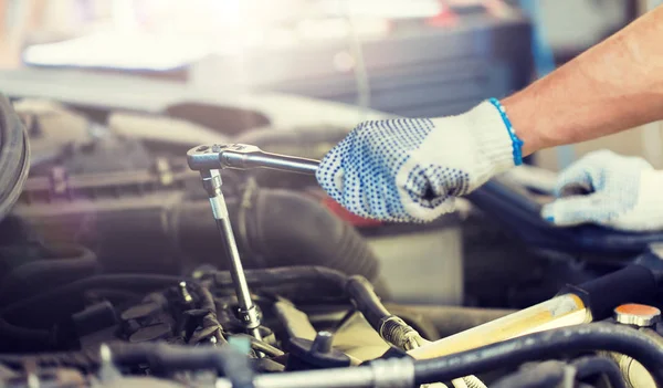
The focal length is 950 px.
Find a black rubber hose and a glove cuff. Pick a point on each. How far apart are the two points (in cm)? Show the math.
Black rubber hose: at (277, 233), depth: about 108.2 cm
Glove cuff: at (494, 138), depth: about 81.3 cm
Difference in the image plane: about 22.0 cm
Depth difference = 108.2 - 81.3 = 26.9 cm
Straight-line distance = sqrt(difference in the image plane^2 + depth difference^2) = sqrt(22.0^2 + 26.9^2) = 34.8 cm
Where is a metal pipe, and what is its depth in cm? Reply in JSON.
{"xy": [231, 250], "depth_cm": 83.5}
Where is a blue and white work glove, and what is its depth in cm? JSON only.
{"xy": [419, 164], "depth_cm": 78.2}
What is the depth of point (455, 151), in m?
0.794
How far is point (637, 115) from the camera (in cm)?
85.7
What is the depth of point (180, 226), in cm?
109.8
